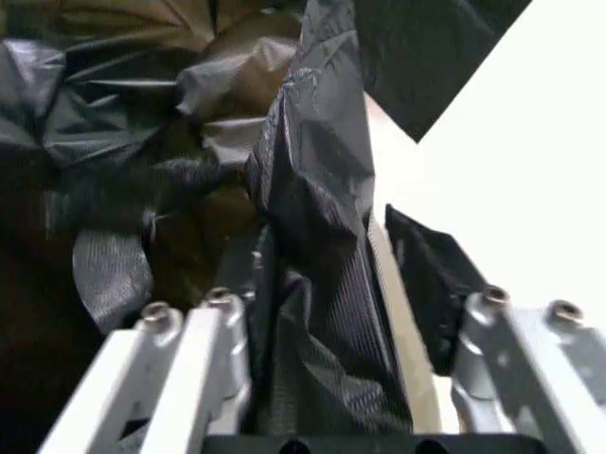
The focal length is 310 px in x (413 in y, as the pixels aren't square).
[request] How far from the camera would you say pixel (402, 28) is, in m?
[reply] 0.313 m, roughly.
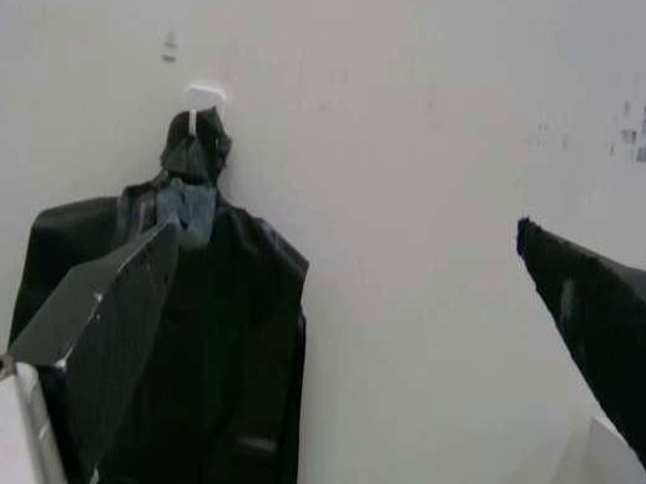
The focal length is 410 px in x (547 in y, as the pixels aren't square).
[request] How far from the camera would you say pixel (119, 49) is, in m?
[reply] 0.474 m, roughly.
